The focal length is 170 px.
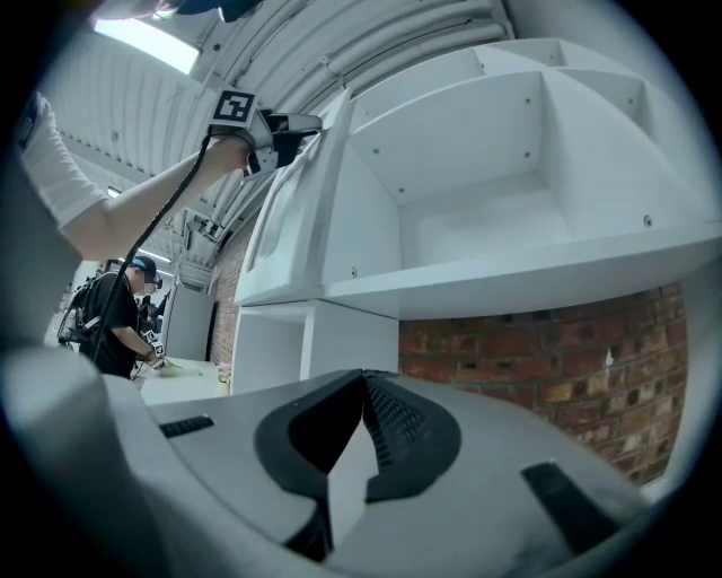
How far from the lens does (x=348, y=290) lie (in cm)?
16.4

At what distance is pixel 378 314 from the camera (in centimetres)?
28.5

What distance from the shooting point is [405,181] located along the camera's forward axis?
1.215ft

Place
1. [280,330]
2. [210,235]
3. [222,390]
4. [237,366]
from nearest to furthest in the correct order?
[237,366], [280,330], [222,390], [210,235]

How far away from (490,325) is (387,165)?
16.66 inches

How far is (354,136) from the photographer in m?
0.267

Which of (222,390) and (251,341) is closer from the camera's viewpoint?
(251,341)

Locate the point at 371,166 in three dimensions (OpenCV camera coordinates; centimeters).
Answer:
(2.1, -27.1, 33.5)

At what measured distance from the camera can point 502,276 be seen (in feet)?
0.313

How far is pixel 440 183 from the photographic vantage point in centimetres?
36.2

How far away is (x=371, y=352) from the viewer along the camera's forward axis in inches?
10.12

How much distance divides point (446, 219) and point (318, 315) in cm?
37.1

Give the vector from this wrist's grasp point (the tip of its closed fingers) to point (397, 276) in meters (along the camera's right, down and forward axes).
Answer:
(0.036, -0.062, 0.031)

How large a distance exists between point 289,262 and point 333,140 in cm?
25.3

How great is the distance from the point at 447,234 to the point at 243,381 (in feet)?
1.883

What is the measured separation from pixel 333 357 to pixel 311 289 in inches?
3.27

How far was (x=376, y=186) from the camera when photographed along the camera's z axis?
1.147ft

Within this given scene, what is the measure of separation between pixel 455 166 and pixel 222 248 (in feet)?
12.459

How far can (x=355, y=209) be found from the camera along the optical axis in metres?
0.268

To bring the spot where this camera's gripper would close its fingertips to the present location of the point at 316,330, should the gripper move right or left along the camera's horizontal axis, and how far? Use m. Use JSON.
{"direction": "left", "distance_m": 0.043}

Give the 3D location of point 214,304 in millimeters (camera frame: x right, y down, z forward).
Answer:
(-2050, 244, 1920)

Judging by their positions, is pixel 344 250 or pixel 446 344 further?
pixel 446 344

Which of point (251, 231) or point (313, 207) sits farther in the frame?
point (251, 231)

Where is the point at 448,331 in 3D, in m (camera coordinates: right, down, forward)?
(0.202, 0.105, 0.366)

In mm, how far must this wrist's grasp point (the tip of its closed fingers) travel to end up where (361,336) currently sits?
135

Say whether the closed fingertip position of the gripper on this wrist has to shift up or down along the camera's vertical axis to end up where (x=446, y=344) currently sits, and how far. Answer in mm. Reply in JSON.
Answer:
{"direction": "down", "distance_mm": 83}

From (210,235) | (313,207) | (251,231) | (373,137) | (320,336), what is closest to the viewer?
(320,336)
